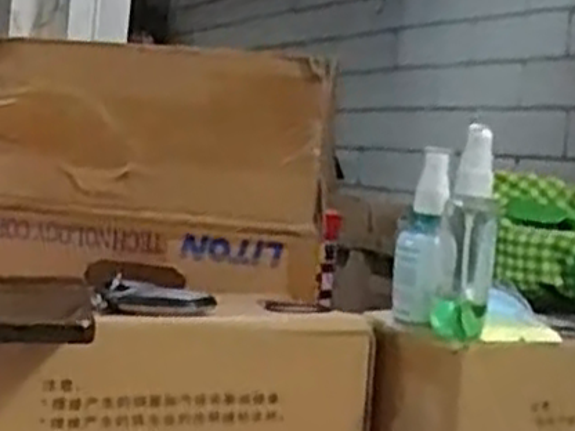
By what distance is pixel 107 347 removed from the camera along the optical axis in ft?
1.929

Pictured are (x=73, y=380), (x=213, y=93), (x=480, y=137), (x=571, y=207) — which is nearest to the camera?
(x=73, y=380)

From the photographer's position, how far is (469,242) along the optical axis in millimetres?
668

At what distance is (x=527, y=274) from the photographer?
740 millimetres

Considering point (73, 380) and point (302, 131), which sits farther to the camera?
point (302, 131)

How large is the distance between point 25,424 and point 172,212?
331 mm

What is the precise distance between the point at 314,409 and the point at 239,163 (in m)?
0.286

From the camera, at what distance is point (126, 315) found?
2.033ft

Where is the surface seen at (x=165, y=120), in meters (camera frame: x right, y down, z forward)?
(-0.108, -0.084, 0.860)

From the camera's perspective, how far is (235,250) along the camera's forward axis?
861 millimetres

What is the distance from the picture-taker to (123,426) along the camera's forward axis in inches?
23.34

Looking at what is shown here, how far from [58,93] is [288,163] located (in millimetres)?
215

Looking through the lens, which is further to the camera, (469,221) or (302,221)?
(302,221)

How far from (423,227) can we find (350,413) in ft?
0.455

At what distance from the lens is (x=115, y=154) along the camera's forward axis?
0.869m

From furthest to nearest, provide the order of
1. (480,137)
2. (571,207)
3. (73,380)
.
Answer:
(571,207), (480,137), (73,380)

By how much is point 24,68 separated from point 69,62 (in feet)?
0.154

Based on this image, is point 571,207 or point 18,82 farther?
point 18,82

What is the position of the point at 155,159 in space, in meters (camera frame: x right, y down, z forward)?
(-0.117, -0.050, 0.868)

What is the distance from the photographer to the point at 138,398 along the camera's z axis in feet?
1.954

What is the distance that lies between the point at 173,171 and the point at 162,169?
0.010 m

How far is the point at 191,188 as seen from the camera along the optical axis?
866 millimetres

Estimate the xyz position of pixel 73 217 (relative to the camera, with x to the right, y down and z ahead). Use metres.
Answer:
(-0.191, 0.002, 0.870)
